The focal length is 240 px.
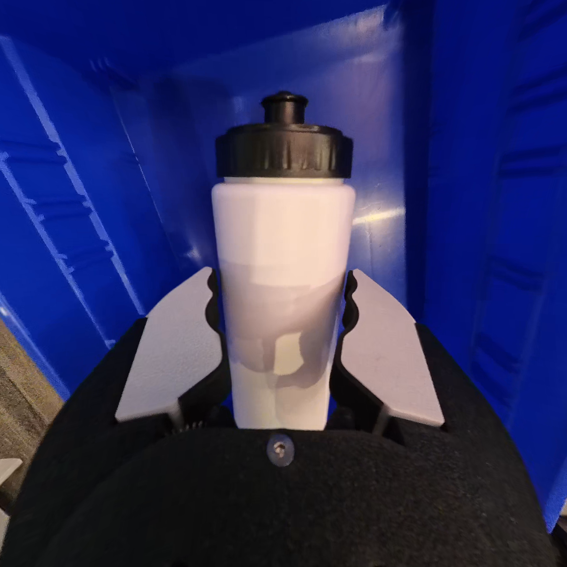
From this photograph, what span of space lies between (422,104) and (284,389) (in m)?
0.18

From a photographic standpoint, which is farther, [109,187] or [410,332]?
[109,187]

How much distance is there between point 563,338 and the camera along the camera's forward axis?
94mm

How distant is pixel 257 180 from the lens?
0.297 ft

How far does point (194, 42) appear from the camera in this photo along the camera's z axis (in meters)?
0.12

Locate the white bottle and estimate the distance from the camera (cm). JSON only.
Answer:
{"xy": [283, 245], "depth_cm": 9.5}

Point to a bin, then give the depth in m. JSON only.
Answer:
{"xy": [92, 214], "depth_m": 0.122}

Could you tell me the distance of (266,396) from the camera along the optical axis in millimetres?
139

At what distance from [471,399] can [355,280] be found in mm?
62

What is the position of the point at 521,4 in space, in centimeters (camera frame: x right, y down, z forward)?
(8.5, -9.9, 8.4)

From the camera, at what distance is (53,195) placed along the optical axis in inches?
4.16

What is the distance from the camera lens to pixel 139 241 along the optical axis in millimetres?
148

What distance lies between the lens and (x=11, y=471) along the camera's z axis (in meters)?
1.53

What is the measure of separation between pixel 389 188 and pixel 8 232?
19.1 cm

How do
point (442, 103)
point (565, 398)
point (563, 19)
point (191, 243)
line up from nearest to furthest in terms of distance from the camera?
1. point (563, 19)
2. point (565, 398)
3. point (442, 103)
4. point (191, 243)

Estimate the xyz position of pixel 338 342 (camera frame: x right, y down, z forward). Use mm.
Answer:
(19, 20, 82)

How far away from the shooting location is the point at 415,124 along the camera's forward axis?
14.1 centimetres

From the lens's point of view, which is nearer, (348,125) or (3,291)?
(3,291)

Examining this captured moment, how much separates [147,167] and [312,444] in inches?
7.15
